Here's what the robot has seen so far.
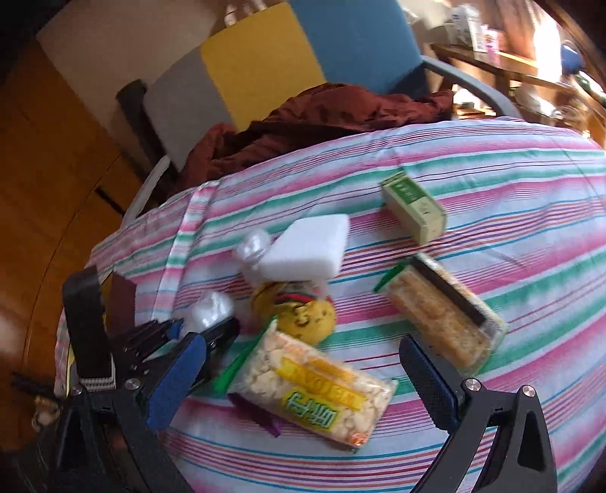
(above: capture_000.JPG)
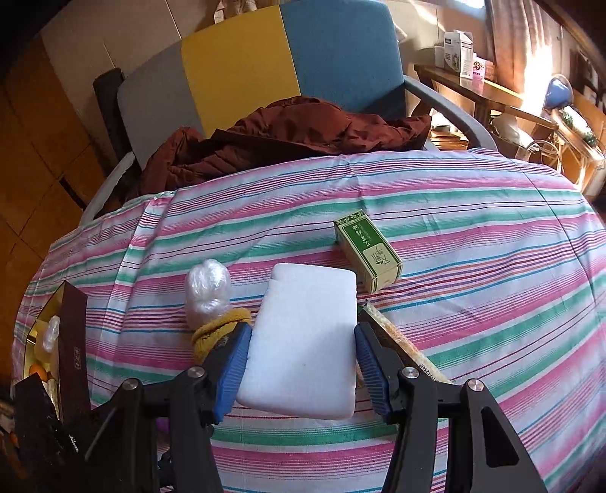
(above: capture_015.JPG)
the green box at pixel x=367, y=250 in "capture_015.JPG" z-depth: 18.9 cm
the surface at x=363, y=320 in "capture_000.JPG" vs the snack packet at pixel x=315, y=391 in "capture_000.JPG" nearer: the snack packet at pixel x=315, y=391 in "capture_000.JPG"
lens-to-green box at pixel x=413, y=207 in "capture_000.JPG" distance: 18.3 cm
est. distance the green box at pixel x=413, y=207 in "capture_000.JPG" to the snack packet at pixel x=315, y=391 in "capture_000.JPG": 16.5 cm
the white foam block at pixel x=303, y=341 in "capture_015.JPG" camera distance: 11.5 cm
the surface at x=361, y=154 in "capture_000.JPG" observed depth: 28.8 cm
